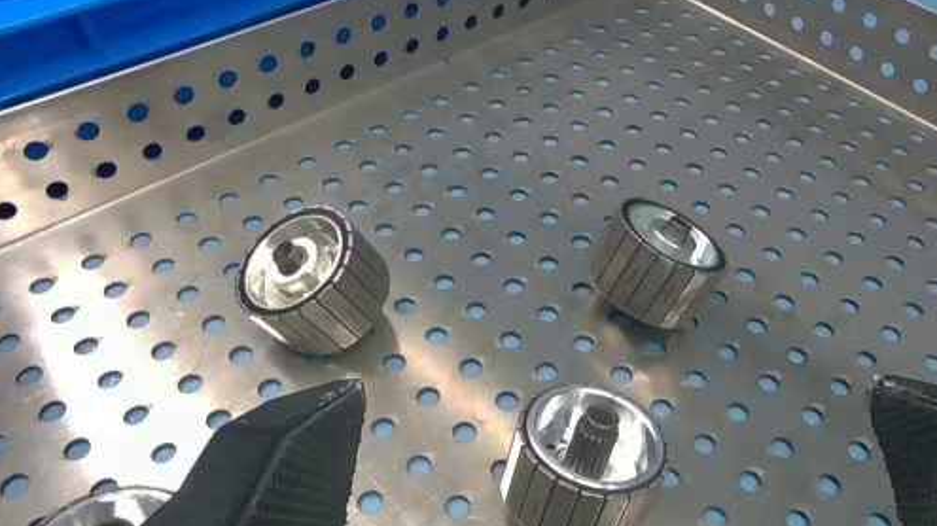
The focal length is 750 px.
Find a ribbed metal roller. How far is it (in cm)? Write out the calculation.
Pixel: (587, 453)
Edges: (511, 446), (650, 492)
Span in the image = √((650 − 511)² + (492 − 446)²) = 146 px
True span ≈ 3.4 cm
Distance from the camera = focal length × true span ÷ span in the image = 750 × 3.4 ÷ 146 = 17.5 cm
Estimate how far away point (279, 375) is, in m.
0.22
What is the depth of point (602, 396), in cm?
19.1
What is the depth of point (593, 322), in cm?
24.1
